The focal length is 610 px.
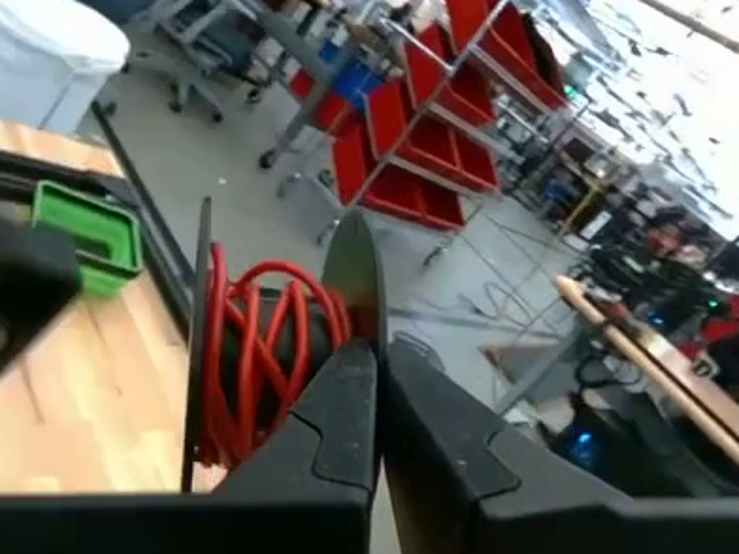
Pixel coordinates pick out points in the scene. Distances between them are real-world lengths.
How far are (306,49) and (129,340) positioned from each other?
10.697 ft

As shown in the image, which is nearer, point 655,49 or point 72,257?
point 72,257

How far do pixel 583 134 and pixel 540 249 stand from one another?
35.68 inches

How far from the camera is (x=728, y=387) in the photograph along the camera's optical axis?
8.641 feet

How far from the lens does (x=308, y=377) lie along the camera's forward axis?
116 mm

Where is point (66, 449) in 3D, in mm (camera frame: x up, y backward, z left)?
(-134, -458, 236)

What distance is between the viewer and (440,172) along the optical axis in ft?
11.257

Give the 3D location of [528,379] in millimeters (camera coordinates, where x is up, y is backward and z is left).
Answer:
(-444, -2726, -682)

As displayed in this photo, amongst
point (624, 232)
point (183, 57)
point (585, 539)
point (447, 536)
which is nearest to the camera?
point (585, 539)

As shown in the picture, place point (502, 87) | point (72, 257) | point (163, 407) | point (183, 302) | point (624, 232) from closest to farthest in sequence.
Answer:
point (72, 257) → point (163, 407) → point (183, 302) → point (502, 87) → point (624, 232)

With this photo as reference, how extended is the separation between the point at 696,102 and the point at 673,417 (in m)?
2.672

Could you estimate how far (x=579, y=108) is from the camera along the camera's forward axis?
14.301 ft

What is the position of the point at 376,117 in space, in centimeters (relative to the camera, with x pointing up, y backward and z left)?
(83.8, -320.1, -2.6)

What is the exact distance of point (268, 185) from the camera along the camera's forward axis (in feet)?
11.214

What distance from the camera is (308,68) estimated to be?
11.608 feet

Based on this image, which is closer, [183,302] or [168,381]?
[168,381]

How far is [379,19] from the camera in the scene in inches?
132.90

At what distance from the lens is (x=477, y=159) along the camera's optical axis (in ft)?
12.015

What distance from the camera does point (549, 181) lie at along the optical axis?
4688 millimetres

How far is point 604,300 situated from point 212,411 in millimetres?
2476

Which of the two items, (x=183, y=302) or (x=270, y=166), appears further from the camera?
(x=270, y=166)

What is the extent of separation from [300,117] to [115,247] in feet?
9.885

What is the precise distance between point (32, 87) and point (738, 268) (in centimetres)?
415.7
